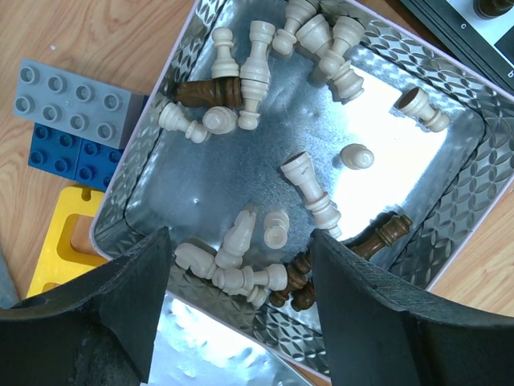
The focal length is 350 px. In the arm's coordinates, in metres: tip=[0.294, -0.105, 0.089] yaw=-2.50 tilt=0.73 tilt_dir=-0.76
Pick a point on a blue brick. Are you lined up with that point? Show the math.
Blue brick: at (56, 145)
Spot straight below the gripper: (257, 203)
Gap right in the image ≈ -0.124 m
Gap up in the image ≈ 0.035 m
Image right, in the arm's axes = (cos(yaw), sin(yaw)) = (cos(-2.50), sin(-2.50)) = (-0.801, -0.598)
Image up, in the arm's axes = (-sin(yaw), cos(yaw)) = (0.598, -0.801)
Move = gap right · image right + gap up · image up = -0.124 · (-0.801, -0.598) + 0.035 · (0.598, -0.801) = (0.120, 0.046) m
New position = tip + move = (0.294, -0.105) + (0.120, 0.046) = (0.414, -0.059) m
Length of the move = √(0.120² + 0.046²) = 0.129 m
Lined up (within 0.02 m)? 0.129 ≥ 0.02, so no
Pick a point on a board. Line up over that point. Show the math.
Board: at (496, 44)
Spot straight below the gripper: (257, 203)
Gap right in the image ≈ 0.123 m
Gap up in the image ≈ 0.091 m
Image right, in the arm's axes = (cos(yaw), sin(yaw)) = (cos(-2.50), sin(-2.50)) = (-0.801, -0.598)
Image up, in the arm's axes = (-sin(yaw), cos(yaw)) = (0.598, -0.801)
Move = gap right · image right + gap up · image up = 0.123 · (-0.801, -0.598) + 0.091 · (0.598, -0.801) = (-0.044, -0.146) m
New position = tip + move = (0.294, -0.105) + (-0.044, -0.146) = (0.250, -0.251) m
Length of the move = √((-0.044)² + (-0.146)²) = 0.152 m
Lined up already (within 0.02 m)? 0.152 ≥ 0.02, so no
